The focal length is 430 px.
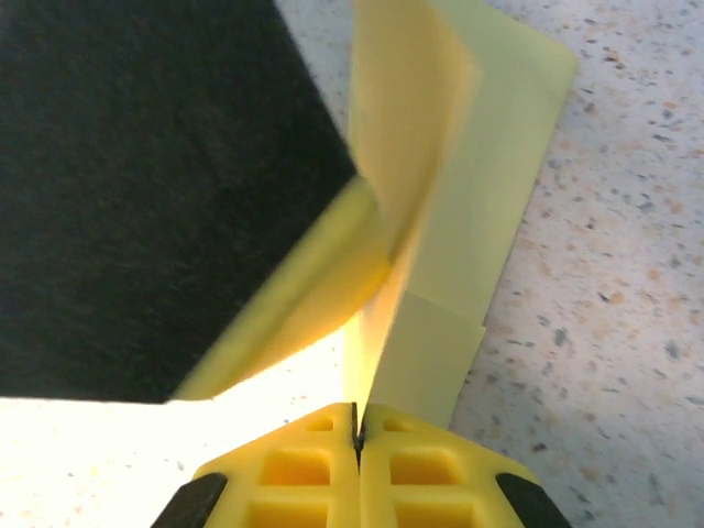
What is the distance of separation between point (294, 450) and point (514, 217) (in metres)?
0.094

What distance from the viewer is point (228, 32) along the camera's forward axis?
3.6cm

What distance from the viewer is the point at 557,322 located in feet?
0.386

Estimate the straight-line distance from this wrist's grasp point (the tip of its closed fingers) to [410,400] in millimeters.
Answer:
29

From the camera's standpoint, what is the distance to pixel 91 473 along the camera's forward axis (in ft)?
0.460

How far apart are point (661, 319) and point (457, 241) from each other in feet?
0.186

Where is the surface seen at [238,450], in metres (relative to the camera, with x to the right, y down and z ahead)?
(-0.019, 0.030, 0.070)

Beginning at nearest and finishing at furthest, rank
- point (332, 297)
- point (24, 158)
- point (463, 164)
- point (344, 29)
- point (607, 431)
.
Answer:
point (24, 158), point (332, 297), point (607, 431), point (463, 164), point (344, 29)

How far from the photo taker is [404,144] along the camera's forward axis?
0.142m

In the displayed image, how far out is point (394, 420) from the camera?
0.081 m

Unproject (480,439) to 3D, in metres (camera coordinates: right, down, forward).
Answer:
(0.034, 0.046, 0.114)

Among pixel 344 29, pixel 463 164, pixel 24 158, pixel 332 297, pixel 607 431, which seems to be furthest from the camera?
pixel 344 29

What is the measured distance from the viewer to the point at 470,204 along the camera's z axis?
0.130 m

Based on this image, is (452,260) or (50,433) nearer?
(452,260)

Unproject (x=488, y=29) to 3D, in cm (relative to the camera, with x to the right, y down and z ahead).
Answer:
(4.7, -8.3, 14.8)

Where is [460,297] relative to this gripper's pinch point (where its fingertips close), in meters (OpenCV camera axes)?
(0.029, -0.026, 0.030)

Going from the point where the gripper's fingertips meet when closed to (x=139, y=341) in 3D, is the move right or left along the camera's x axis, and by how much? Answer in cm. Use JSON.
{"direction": "left", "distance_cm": 2.5}

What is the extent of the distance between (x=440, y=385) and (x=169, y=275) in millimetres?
91

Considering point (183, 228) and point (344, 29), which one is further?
point (344, 29)

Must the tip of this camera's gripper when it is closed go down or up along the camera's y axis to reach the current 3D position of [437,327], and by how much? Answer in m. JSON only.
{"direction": "up", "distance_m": 0.018}

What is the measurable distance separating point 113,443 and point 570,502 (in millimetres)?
138

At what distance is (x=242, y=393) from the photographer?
0.135 meters

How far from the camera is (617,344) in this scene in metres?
0.112

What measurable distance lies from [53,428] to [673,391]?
0.192m

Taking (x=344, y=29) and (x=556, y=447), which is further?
(x=344, y=29)

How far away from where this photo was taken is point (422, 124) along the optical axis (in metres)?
0.141

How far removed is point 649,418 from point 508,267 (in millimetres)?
51
